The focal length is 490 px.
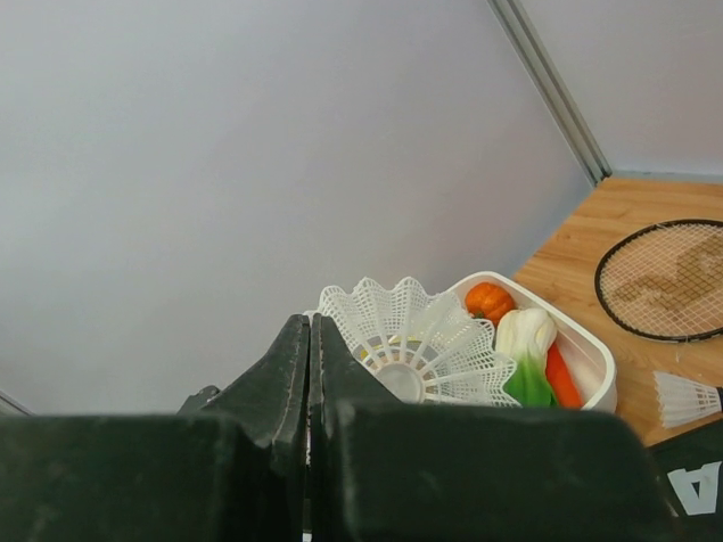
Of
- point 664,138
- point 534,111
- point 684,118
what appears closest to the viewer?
point 684,118

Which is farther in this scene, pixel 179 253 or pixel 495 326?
pixel 495 326

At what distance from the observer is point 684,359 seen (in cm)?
63.0

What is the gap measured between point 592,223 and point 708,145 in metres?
0.195

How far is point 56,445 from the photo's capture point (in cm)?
3.1

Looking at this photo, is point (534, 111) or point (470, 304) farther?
point (534, 111)

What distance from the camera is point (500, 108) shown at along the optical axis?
905 millimetres

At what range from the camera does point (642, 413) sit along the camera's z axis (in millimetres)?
613

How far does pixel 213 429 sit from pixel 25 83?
766 millimetres

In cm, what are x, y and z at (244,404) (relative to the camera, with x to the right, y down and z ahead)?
(-2.0, 2.2, 8.0)

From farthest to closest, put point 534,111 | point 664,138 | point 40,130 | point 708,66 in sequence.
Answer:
point 534,111
point 664,138
point 708,66
point 40,130

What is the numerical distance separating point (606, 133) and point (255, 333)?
0.725 metres

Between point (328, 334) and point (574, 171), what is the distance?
39.41 inches

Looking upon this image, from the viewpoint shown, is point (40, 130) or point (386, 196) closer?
point (40, 130)

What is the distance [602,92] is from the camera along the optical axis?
2.822ft

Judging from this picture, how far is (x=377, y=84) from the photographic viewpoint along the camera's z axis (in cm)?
80.4

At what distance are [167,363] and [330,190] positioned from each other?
391 mm

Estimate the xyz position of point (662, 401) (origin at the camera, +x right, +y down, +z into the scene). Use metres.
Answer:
(0.322, 0.141, 0.561)

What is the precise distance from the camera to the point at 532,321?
706 millimetres

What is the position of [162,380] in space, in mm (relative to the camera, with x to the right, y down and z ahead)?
(-327, 181, 772)

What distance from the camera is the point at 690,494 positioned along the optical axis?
516 mm

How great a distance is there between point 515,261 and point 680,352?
38.8 cm

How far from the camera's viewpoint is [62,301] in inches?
26.90
